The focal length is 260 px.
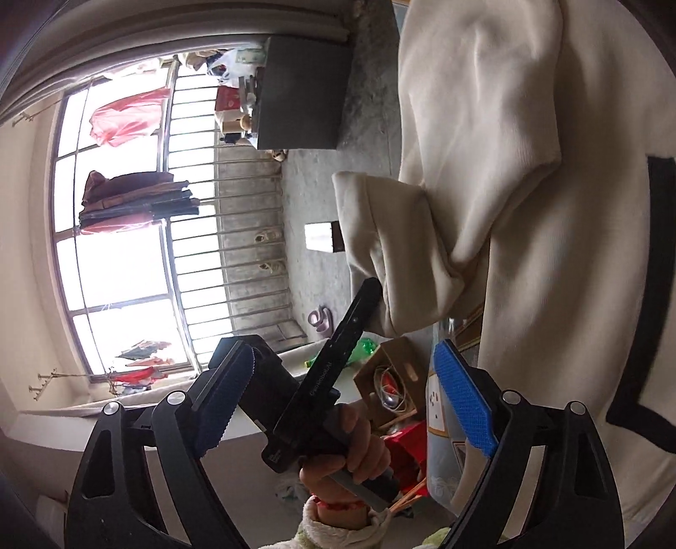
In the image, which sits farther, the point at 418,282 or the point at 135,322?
the point at 135,322

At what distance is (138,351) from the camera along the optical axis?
1706 mm

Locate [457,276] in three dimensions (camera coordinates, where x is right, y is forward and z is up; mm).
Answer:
(78, 168, 0)

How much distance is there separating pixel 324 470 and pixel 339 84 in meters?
1.298

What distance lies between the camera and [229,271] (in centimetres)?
224.3

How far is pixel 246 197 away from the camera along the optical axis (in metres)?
2.169

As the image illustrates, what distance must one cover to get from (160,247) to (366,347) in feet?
6.110

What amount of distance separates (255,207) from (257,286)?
0.757 metres

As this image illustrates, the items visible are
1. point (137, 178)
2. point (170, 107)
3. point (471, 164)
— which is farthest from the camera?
point (170, 107)

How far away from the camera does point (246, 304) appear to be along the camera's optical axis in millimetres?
2398

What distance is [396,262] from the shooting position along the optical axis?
17.1cm

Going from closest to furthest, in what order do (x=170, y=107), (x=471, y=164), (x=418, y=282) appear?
1. (x=471, y=164)
2. (x=418, y=282)
3. (x=170, y=107)

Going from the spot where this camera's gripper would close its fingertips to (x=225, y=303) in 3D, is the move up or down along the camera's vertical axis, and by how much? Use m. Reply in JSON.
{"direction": "down", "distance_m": 0.210}

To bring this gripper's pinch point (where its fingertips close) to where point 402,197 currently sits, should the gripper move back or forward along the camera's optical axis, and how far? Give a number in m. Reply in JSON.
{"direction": "forward", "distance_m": 0.040}

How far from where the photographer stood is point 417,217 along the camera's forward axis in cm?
17.2

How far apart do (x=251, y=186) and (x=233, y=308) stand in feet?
3.808

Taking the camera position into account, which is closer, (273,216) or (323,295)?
(323,295)

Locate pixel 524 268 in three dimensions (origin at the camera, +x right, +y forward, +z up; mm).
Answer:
(99, 118, 5)

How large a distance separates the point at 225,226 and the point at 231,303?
72.2cm

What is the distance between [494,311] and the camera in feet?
0.468

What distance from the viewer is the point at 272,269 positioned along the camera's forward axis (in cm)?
246.0

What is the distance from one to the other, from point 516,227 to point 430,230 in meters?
0.063

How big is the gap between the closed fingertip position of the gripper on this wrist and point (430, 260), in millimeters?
88

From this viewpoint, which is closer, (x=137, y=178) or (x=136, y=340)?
(x=137, y=178)

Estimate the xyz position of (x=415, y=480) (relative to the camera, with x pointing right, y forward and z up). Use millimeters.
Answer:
(290, 783, -825)

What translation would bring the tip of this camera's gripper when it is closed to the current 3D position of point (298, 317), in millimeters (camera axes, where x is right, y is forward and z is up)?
(-450, 2357, -356)

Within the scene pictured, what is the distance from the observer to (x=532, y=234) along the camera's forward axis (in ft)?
0.362
